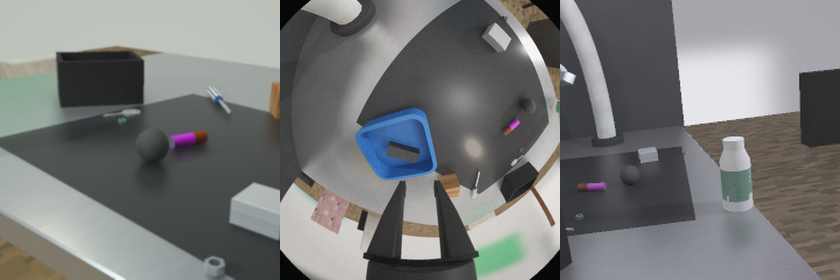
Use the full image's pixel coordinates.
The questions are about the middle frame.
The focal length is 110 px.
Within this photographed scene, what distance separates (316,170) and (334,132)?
235 millimetres

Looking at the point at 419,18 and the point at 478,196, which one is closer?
the point at 419,18

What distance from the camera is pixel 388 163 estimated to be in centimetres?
24.0

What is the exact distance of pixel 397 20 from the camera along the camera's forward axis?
102mm

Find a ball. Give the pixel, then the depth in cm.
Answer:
(528, 106), 14.6 cm

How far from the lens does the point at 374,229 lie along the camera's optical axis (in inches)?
32.35

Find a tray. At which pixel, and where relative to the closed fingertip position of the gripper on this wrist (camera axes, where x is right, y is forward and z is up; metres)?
(401, 135), offset (-0.035, 0.085, 0.060)

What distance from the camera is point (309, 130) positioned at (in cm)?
19.4

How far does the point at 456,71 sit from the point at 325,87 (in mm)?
256

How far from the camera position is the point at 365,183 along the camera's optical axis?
0.939 feet

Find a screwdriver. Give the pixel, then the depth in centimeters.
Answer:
(475, 187), 29.1 centimeters

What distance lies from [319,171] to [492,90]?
552 mm

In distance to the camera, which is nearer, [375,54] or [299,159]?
[375,54]

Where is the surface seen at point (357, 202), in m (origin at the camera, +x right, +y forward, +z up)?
(-0.263, 0.359, -0.263)

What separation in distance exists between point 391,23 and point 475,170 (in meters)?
0.38

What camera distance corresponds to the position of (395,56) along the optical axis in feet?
0.45

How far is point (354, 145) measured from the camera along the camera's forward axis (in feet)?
0.72

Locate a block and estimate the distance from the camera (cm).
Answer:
(403,152), 20.3 cm

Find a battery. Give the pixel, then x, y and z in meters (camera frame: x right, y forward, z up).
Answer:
[511, 127], at (0.206, 0.189, 0.029)

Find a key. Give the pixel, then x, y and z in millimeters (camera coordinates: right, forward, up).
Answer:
(515, 161), at (308, 257, -68)

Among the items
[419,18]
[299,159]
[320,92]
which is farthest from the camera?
[299,159]

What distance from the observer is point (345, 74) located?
0.14 meters

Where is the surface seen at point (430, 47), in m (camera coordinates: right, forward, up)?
(0.016, 0.132, 0.146)
